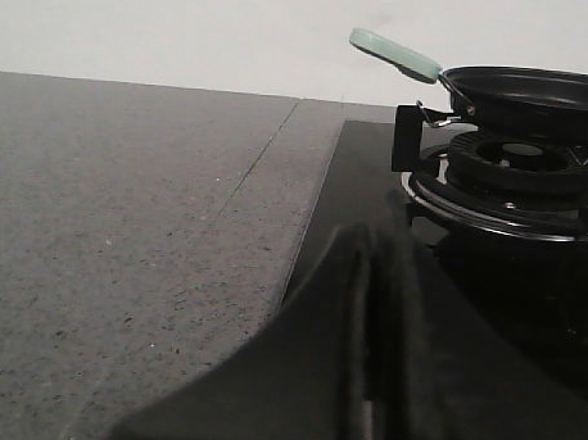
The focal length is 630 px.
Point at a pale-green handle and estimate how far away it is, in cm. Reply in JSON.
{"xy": [416, 66], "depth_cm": 40.3}
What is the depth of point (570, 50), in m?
0.727
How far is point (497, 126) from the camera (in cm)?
41.0
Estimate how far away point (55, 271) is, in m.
0.330
